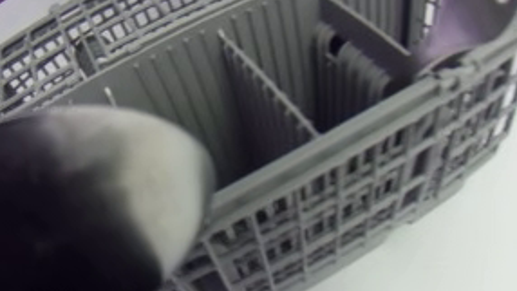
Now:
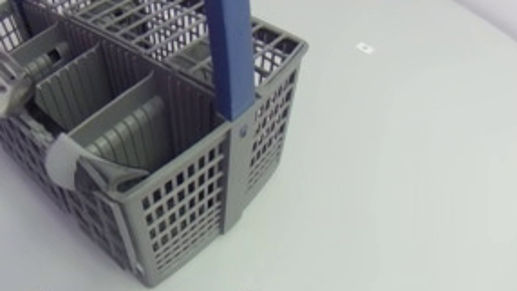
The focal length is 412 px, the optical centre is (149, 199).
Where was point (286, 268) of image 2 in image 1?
out of view
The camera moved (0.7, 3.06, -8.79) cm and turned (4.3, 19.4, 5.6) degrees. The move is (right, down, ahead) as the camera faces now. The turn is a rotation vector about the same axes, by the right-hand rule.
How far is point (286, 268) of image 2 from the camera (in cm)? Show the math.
In image 1: out of view, so can't triangulate
Estimated depth ≈ 26.9 cm
